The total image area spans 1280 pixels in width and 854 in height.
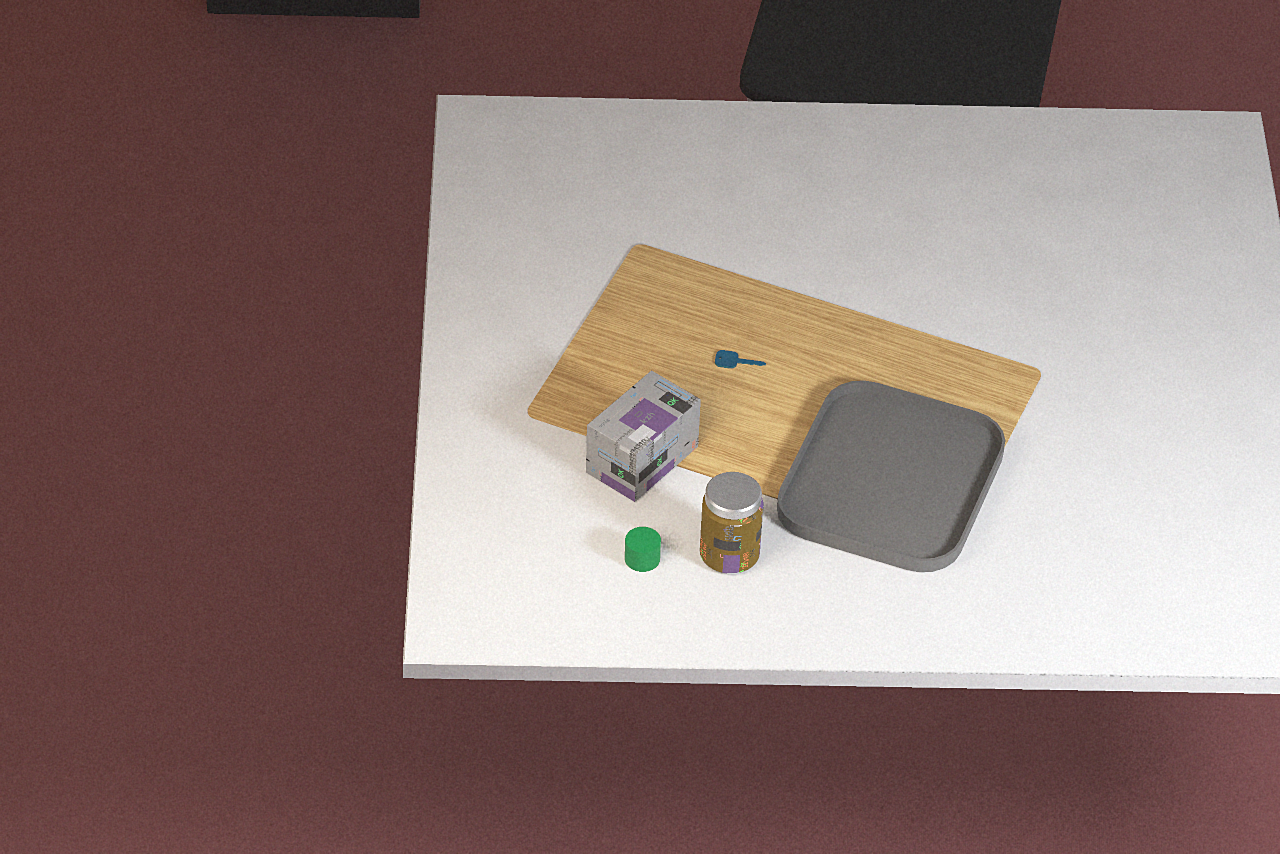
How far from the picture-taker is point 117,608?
5.350 meters

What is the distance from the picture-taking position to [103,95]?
20.133ft

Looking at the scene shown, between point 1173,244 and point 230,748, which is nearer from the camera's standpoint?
point 1173,244

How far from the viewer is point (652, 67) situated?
6.224m

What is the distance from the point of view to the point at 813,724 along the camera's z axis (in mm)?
5233

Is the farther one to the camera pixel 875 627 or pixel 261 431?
pixel 261 431

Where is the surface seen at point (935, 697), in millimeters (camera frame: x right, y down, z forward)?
(416, 381, 5274)

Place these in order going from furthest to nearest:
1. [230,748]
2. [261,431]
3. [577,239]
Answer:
[261,431] → [230,748] → [577,239]

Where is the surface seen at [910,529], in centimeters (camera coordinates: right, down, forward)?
(30.5, 11.5, 421.5)

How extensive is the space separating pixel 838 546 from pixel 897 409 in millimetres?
233

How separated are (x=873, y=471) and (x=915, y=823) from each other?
0.977 m

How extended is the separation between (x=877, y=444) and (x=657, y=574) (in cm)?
32.5

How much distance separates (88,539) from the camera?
5.442 m

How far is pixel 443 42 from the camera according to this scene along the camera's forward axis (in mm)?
6255

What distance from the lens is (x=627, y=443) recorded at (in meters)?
4.192

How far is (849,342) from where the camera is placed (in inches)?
174.37

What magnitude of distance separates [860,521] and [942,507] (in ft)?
0.318
